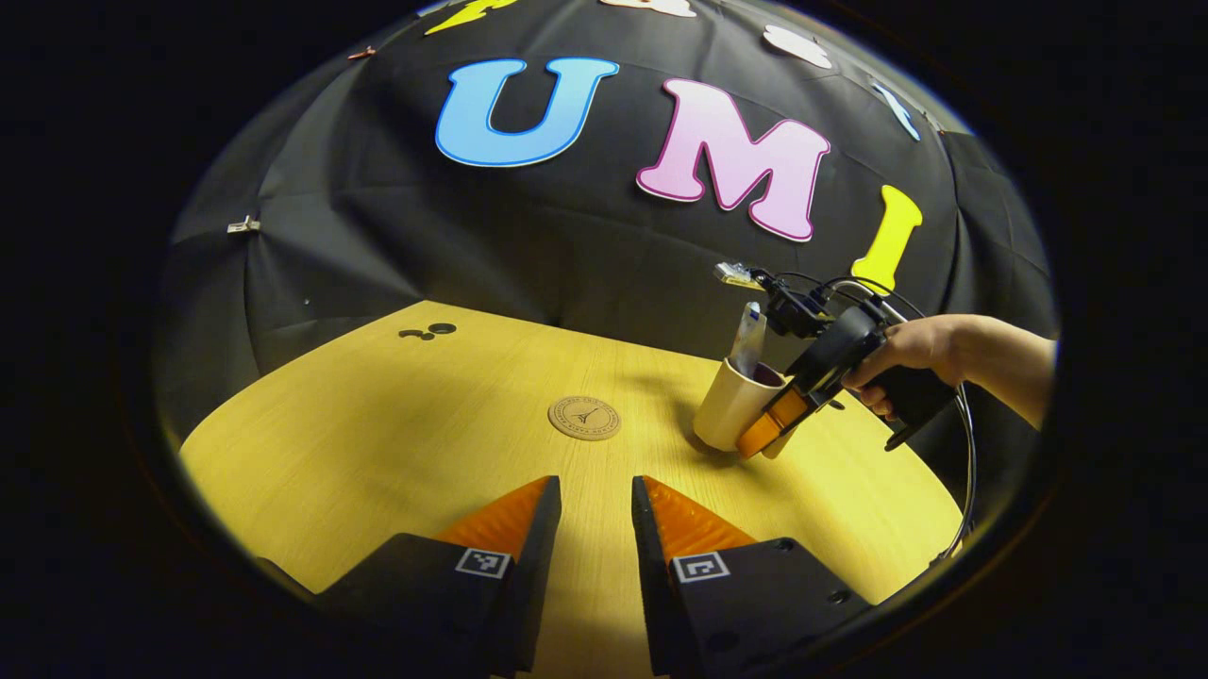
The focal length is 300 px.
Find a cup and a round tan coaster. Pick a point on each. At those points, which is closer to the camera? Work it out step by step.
Cup: pixel (729, 415), depth ≈ 30.4 cm
Round tan coaster: pixel (584, 418), depth ≈ 36.0 cm
Comparison: 30.4 < 36.0
Closer: cup
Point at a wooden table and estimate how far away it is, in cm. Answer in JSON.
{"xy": [377, 443], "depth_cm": 22.0}
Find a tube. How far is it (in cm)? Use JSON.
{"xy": [750, 338], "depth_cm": 30.8}
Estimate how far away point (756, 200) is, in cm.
43.3
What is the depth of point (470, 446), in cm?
26.5
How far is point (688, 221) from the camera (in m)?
0.471
